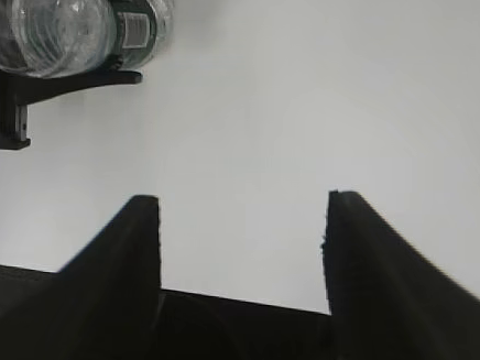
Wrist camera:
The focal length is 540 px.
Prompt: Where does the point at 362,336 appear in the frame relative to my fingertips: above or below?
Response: below

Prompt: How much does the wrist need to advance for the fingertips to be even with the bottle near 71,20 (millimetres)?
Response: 184 millimetres

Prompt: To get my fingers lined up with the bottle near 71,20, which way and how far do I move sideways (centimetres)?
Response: left by 8.7 centimetres

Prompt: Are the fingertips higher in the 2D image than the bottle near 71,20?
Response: no

